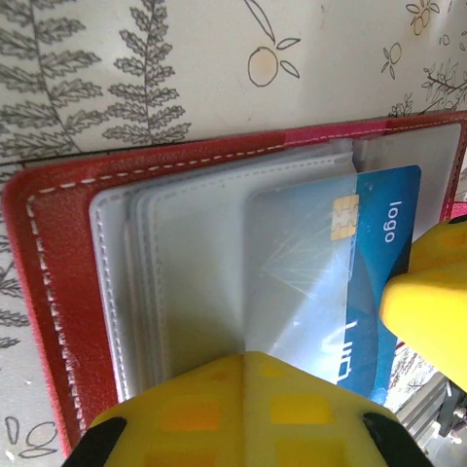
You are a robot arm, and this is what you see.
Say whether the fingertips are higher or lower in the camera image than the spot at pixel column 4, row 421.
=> higher
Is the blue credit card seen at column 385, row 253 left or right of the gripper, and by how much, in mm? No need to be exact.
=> 40mm to the right
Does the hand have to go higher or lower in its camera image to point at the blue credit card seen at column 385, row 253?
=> up
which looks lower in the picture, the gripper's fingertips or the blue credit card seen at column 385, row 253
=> the gripper's fingertips
